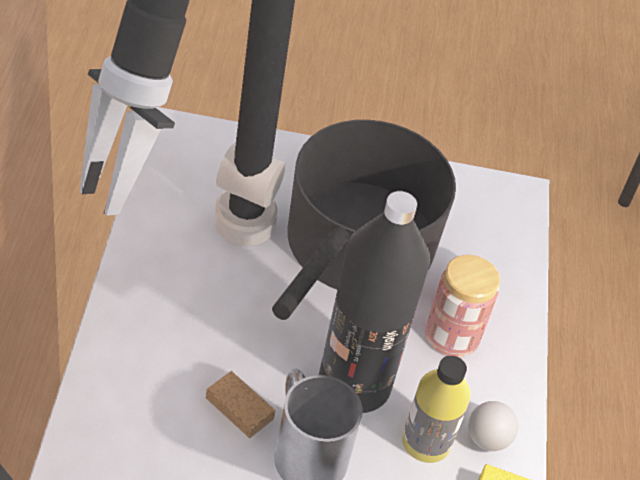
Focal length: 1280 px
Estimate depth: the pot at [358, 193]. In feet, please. 6 ft
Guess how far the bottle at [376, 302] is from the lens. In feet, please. 4 ft
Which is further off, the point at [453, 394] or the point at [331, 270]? the point at [331, 270]
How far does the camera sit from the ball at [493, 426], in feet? 5 ft
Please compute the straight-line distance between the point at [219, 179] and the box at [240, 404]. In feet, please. 1 ft
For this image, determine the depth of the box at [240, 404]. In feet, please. 5 ft
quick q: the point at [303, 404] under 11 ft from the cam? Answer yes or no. yes
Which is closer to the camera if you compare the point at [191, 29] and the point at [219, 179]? the point at [219, 179]
